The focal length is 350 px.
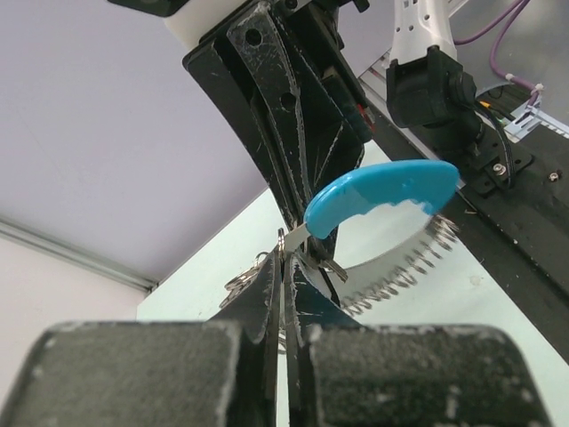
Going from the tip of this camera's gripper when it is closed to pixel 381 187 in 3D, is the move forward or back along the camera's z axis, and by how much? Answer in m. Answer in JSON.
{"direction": "back", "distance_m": 0.026}

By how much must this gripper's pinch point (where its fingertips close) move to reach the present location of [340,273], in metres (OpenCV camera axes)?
(0.030, 0.013, 0.035)

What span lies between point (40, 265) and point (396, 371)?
3.028 ft

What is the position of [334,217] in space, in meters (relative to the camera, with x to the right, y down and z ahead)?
(0.018, 0.001, 0.134)

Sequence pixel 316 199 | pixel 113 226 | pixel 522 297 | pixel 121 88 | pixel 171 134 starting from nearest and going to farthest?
pixel 316 199 < pixel 522 297 < pixel 121 88 < pixel 171 134 < pixel 113 226

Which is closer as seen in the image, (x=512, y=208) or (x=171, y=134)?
(x=512, y=208)

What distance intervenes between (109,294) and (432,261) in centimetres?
76.3

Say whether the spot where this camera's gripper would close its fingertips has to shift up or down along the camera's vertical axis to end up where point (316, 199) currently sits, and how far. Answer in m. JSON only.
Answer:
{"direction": "up", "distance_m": 0.024}

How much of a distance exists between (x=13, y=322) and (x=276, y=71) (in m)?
0.753

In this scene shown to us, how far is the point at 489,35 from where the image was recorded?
53.8 cm

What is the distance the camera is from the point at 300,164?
18.4 cm

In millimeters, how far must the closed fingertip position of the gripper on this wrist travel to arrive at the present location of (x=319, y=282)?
39

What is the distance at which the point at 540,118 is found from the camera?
16.41 inches

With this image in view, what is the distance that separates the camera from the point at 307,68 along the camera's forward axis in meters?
0.180

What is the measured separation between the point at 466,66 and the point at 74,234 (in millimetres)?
869

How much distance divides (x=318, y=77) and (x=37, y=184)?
2.453 feet

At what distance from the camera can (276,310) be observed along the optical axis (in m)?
0.088

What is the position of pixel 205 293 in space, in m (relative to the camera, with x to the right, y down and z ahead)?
(-0.169, 0.159, 0.717)

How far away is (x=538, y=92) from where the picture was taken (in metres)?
0.430

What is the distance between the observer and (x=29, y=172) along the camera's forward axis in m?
0.691

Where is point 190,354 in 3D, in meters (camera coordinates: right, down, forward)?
(-0.009, 0.013, 0.033)

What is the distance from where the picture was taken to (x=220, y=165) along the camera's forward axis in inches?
30.51

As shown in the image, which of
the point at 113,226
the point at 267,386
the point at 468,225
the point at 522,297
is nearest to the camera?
the point at 267,386

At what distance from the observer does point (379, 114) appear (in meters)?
0.633

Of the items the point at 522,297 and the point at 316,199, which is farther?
the point at 522,297

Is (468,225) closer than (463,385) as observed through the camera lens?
No

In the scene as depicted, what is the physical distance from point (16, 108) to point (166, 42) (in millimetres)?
293
